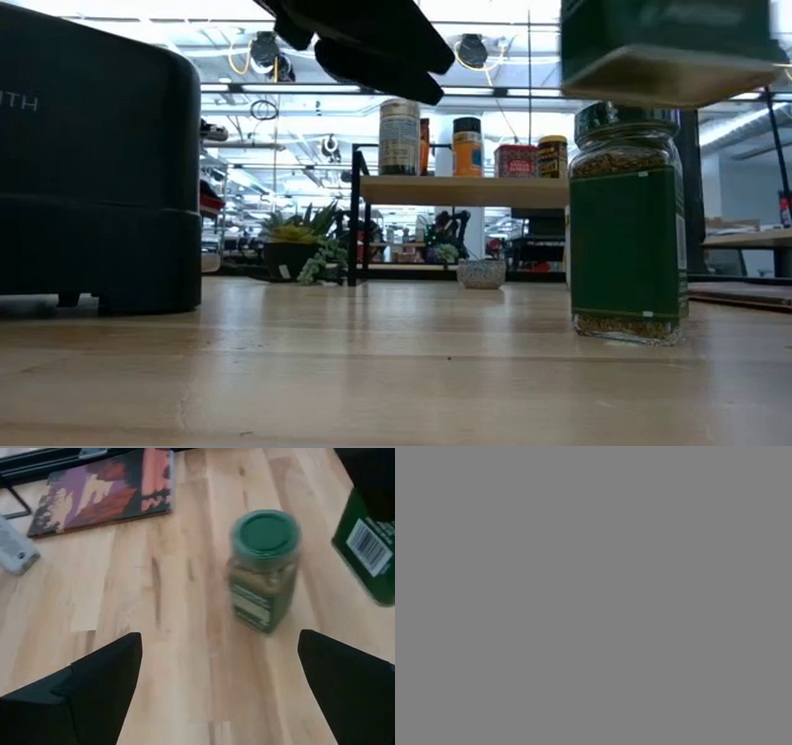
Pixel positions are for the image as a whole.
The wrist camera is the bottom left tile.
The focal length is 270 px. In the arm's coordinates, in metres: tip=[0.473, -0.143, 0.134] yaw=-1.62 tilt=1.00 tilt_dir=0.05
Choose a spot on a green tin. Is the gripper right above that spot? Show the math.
Green tin: at (389, 540)
Where the gripper would land: (236, 719)
Offset right in the picture ≈ 0.084 m
Offset up in the picture ≈ 0.047 m
Picture right, in the arm's axes = (cos(yaw), sin(yaw)) = (cos(-1.62), sin(-1.62)) = (-0.049, -0.999)
Picture up, in the arm's axes = (-sin(yaw), cos(yaw)) = (0.999, -0.049)
Move = offset right × picture right + offset up × picture up = 0.084 × (-0.049, -0.999) + 0.047 × (0.999, -0.049) = (0.043, -0.086) m
New position = tip + move = (0.473, -0.143) + (0.043, -0.086) = (0.516, -0.229) m
Distance to move = √(0.043² + (-0.086)²) = 0.096 m
Lined up (within 0.02 m)? 0.096 ≥ 0.02, so no
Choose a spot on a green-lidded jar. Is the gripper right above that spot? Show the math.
Green-lidded jar: at (262, 568)
Where the gripper would land: (236, 719)
Offset right in the picture ≈ 0.027 m
Offset up in the picture ≈ 0.073 m
Picture right, in the arm's axes = (cos(yaw), sin(yaw)) = (cos(-1.62), sin(-1.62)) = (-0.049, -0.999)
Picture up, in the arm's axes = (-sin(yaw), cos(yaw)) = (0.999, -0.049)
Move = offset right × picture right + offset up × picture up = 0.027 × (-0.049, -0.999) + 0.073 × (0.999, -0.049) = (0.072, -0.031) m
New position = tip + move = (0.473, -0.143) + (0.072, -0.031) = (0.545, -0.174) m
Distance to move = √(0.072² + (-0.031)²) = 0.078 m
Lined up (within 0.02 m)? 0.078 ≥ 0.02, so no
